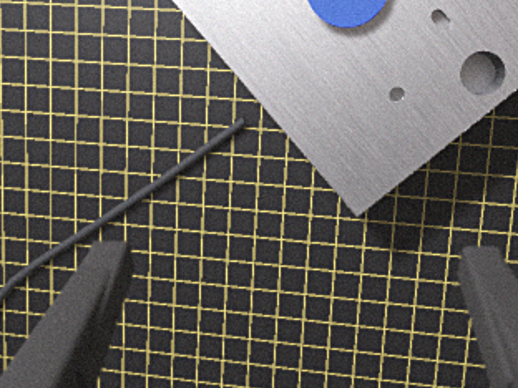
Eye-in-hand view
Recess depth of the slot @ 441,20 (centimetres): 0.6 cm
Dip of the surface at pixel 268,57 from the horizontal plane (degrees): 0°
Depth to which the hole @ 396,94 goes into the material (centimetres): 0.8 cm
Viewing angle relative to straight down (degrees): 15°
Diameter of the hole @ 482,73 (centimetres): 2.0 cm
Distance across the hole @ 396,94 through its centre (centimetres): 0.7 cm
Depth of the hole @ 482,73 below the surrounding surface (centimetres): 2.5 cm
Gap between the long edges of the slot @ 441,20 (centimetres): 0.6 cm
